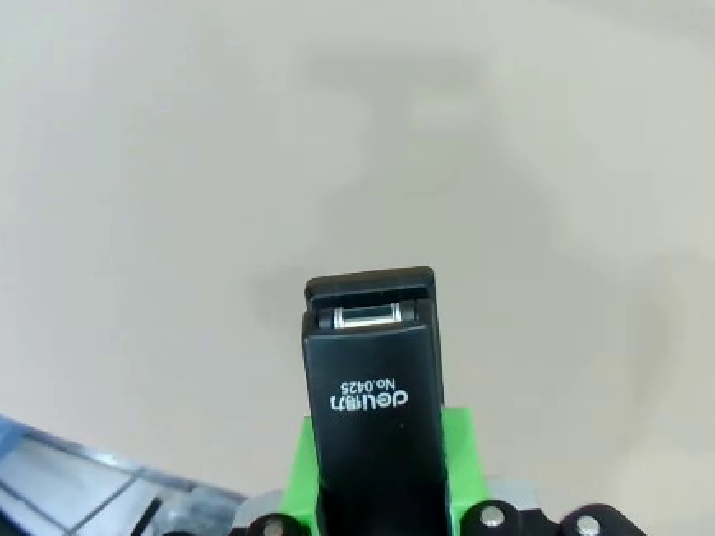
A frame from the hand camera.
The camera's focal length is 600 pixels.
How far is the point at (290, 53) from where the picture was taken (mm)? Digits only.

280

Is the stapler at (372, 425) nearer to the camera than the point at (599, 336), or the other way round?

stapler at (372, 425)

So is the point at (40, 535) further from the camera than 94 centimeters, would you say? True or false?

true

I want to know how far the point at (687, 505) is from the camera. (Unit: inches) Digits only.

13.1

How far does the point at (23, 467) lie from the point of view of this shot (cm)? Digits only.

167.1

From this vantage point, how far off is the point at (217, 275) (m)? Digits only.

0.323

